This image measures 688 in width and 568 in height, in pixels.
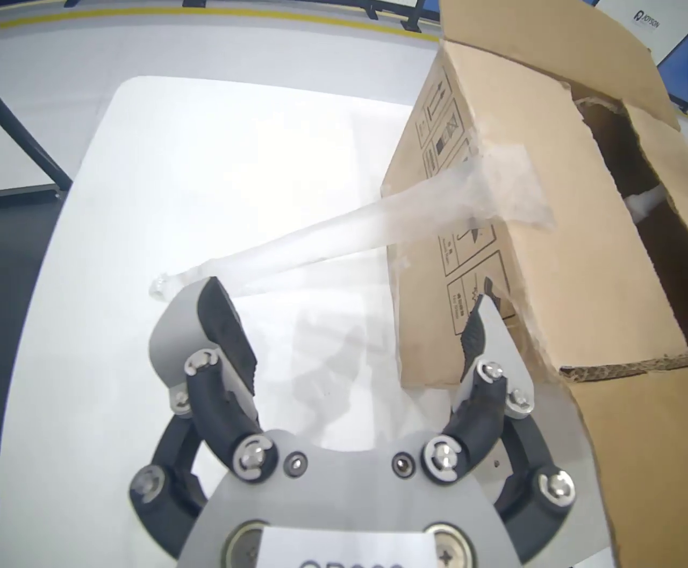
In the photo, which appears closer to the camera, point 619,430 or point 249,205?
point 619,430

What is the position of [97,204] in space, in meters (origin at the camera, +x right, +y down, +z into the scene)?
(-0.262, -0.083, 0.252)

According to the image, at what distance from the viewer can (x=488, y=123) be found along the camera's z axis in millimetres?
145

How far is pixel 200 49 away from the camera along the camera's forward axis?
1334 mm

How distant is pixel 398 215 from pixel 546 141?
10.8 centimetres

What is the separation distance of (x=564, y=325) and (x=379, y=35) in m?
2.345

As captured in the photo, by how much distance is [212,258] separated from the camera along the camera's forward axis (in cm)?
25.4

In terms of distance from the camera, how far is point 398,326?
0.254 m

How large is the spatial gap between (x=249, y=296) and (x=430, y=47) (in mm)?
2346

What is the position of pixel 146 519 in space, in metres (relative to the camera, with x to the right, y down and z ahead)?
(-0.047, 0.055, 0.055)

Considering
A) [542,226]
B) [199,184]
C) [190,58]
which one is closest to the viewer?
[542,226]

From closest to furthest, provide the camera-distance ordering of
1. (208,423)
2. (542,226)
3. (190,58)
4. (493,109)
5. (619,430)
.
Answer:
(208,423), (619,430), (542,226), (493,109), (190,58)

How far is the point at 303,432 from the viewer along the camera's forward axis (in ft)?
0.697

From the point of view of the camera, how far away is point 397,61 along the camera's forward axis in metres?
1.596

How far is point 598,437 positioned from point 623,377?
3.7cm

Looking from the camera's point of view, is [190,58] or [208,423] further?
[190,58]

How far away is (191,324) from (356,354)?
181 millimetres

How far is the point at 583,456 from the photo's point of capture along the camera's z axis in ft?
0.803

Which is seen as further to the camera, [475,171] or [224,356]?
[475,171]

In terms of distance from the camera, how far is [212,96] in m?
0.338

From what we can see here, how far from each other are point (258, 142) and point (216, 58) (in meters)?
1.578

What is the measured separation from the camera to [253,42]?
56.49 inches

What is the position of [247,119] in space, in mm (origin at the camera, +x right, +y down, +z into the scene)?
(-136, -221, 334)
